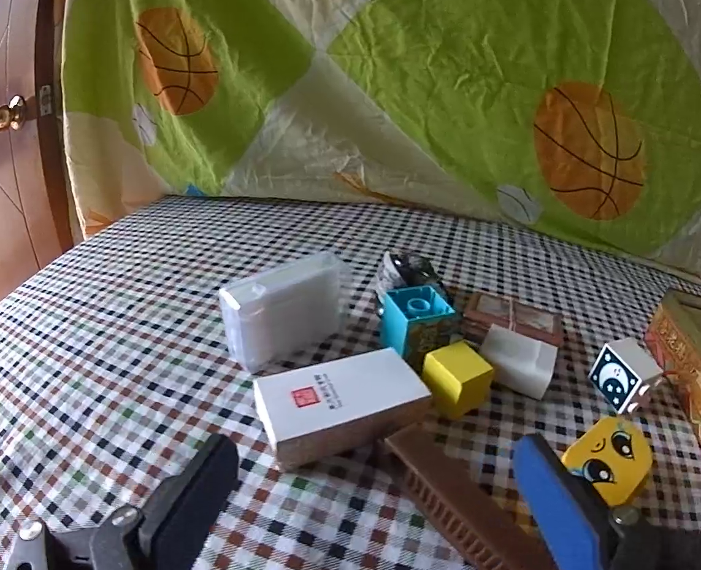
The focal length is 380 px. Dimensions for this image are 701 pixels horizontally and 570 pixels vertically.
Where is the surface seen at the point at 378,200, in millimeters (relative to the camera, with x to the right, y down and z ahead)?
(35, -108, 472)

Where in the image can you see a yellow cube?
(457, 377)

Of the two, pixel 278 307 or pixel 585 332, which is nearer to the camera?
pixel 278 307

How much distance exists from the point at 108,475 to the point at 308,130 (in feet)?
1.327

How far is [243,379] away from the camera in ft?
0.689

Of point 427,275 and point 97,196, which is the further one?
point 97,196

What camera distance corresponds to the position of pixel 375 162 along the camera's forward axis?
17.32 inches

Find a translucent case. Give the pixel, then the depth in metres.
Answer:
(282, 309), 0.208 metres

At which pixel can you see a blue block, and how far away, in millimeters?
[417,318], 197 millimeters

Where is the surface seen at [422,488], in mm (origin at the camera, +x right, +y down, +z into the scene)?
(30, 85, 140)

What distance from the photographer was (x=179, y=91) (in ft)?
1.325

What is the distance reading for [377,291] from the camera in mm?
271

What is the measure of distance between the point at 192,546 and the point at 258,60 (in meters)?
0.468

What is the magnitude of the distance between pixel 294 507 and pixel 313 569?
31 mm

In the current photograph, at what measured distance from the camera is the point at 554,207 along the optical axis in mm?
399

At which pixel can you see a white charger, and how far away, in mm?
(518,361), 201 mm

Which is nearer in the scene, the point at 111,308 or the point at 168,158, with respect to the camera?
the point at 111,308

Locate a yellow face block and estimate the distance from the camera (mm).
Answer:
(610, 459), 125 mm

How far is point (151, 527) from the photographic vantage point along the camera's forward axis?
60mm

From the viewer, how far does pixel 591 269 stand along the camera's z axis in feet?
1.202

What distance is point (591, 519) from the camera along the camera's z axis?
0.188 feet

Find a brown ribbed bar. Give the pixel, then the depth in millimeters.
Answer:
(466, 518), 117 millimeters

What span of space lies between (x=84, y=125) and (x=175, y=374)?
1.640 ft
